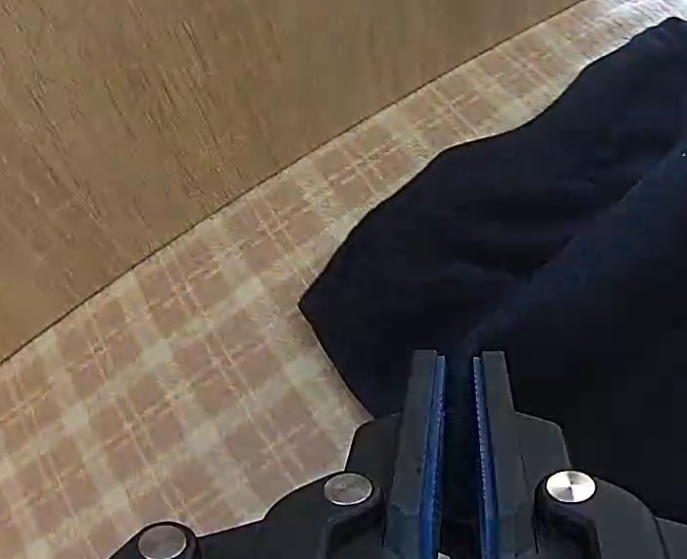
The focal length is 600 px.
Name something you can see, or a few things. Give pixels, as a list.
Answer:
- checked pink-and-cream tablecloth [98, 429]

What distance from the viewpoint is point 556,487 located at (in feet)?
0.245

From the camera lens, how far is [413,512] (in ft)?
0.259

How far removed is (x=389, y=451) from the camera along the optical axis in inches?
3.69

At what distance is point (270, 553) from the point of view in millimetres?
69

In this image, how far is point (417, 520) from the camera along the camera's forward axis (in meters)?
0.077

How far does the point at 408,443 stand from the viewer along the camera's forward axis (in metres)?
0.092

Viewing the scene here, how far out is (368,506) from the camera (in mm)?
78

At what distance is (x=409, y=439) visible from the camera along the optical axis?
0.093 meters
